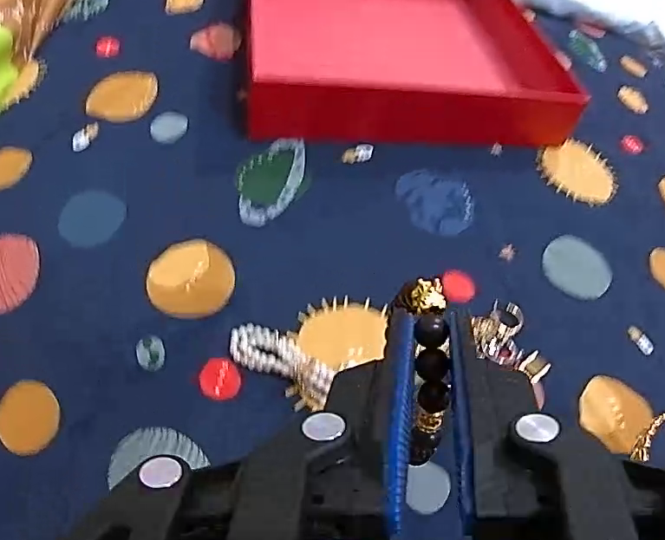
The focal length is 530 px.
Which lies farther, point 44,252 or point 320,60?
point 320,60

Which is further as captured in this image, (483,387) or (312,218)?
(312,218)

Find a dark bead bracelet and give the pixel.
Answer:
(433, 370)

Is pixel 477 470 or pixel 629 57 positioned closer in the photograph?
pixel 477 470

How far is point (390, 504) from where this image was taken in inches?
2.71

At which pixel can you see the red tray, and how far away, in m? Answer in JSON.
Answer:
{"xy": [413, 121], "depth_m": 0.340}

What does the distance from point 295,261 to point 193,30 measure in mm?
234

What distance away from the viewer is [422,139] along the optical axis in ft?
1.157

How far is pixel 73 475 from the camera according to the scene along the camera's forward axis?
201 mm

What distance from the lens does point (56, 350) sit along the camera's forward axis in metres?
0.232

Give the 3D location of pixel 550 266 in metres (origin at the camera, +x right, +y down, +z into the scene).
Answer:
(0.135, 0.000, 0.312)

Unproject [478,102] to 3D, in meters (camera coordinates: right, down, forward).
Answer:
(0.095, -0.109, 0.328)

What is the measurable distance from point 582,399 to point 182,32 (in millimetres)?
388

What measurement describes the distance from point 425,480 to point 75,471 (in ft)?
0.509

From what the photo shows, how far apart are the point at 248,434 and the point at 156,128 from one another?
0.661 feet

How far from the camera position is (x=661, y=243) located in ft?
1.114

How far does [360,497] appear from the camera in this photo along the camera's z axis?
2.79 inches

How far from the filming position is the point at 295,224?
0.300 metres

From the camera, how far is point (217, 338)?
25.4cm
